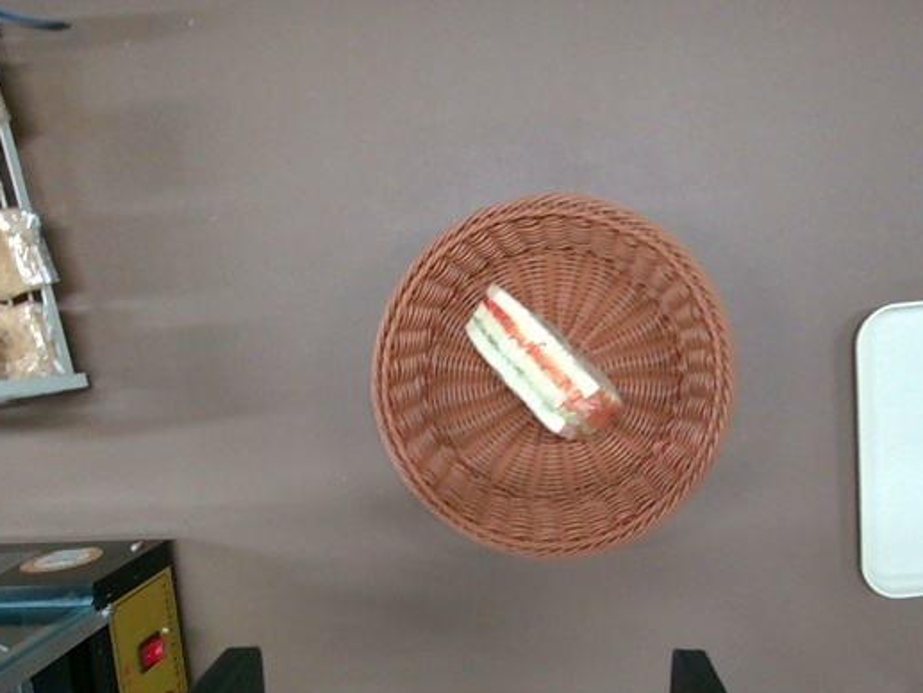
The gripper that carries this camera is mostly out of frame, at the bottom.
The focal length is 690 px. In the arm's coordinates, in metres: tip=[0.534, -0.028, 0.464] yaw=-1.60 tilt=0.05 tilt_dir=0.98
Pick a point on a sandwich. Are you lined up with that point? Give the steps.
Sandwich: at (541, 363)
Where the gripper would land: (528, 425)
Gap right in the picture ≈ 0.012 m
Gap up in the picture ≈ 0.057 m
Picture right, in the arm's axes = (cos(yaw), sin(yaw)) = (cos(-1.60), sin(-1.60)) = (-0.029, -1.000)
Picture up, in the arm's axes = (-sin(yaw), cos(yaw)) = (1.000, -0.029)
Move = gap right × picture right + gap up × picture up = 0.012 × (-0.029, -1.000) + 0.057 × (1.000, -0.029) = (0.057, -0.014) m
New position = tip + move = (0.534, -0.028) + (0.057, -0.014) = (0.591, -0.042) m
Distance to move = √(0.057² + (-0.014)²) = 0.059 m
Lined up (within 0.02 m)? 0.059 ≥ 0.02, so no
